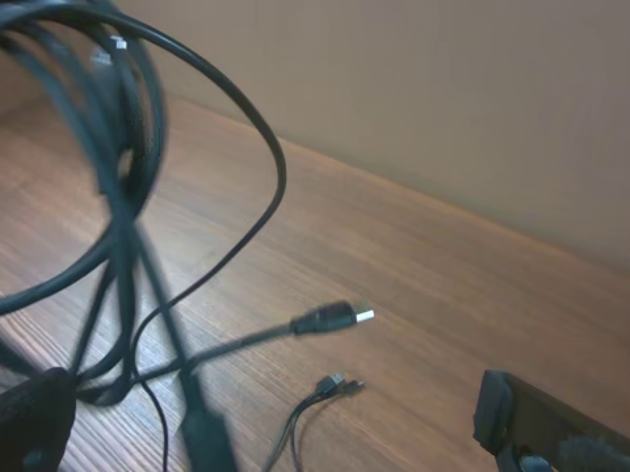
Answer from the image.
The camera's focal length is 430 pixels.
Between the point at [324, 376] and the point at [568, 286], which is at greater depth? That would be the point at [568, 286].
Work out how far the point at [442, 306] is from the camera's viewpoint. Roughly 545 mm.
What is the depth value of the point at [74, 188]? Close to 680 mm.
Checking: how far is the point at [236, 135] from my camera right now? Roughly 798 mm.
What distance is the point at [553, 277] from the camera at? Somewhere near 582 mm.
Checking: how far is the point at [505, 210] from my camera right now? The camera is 644 mm from the point at [505, 210].
